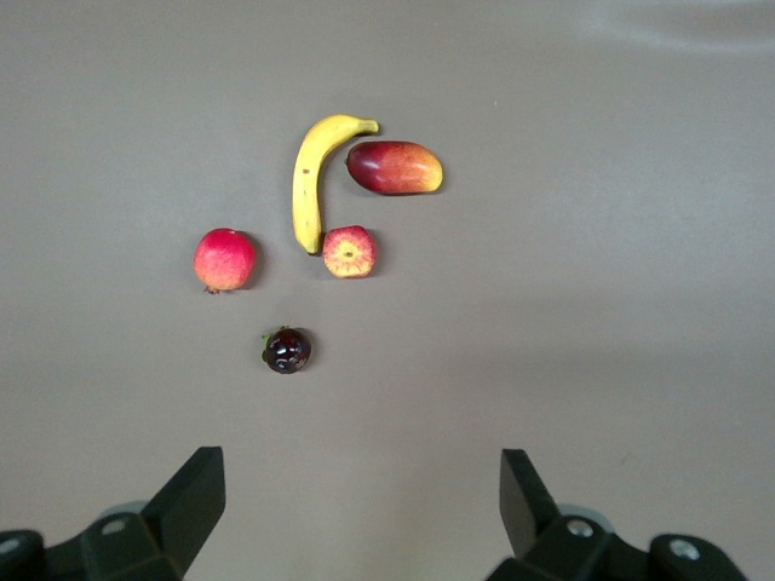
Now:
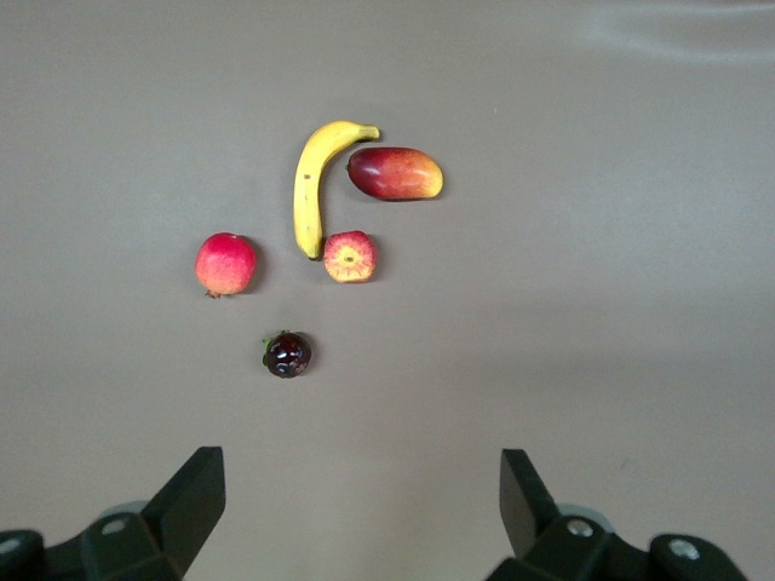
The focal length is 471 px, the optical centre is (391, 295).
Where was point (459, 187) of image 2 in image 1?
[459, 181]
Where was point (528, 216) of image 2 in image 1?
[529, 210]
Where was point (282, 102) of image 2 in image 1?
[280, 96]
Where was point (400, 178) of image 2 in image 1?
[399, 172]
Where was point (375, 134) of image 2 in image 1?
[375, 128]
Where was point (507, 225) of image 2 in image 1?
[508, 219]
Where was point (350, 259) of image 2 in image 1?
[349, 254]
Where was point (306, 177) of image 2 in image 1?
[305, 171]
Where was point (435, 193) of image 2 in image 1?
[435, 187]
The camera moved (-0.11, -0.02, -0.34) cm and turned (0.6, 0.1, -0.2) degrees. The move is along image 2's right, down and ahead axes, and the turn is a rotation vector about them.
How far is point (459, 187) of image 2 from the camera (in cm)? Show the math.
In image 1: (459, 181)
Lens distortion: small
Without the rotation = (459, 181) rotated by (-0.6, -0.1, 0.2) degrees = (458, 186)
Parallax in x = 458 − 459 = -1 px, too small to triangulate
Depth by eye ≈ 63.4 cm
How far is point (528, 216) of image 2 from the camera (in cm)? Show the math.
In image 1: (529, 210)
Lens distortion: small
Without the rotation = (529, 210) rotated by (-0.6, -0.1, 0.2) degrees = (528, 216)
Parallax in x = 528 − 528 = 0 px, too small to triangulate
Depth by eye ≈ 63.6 cm
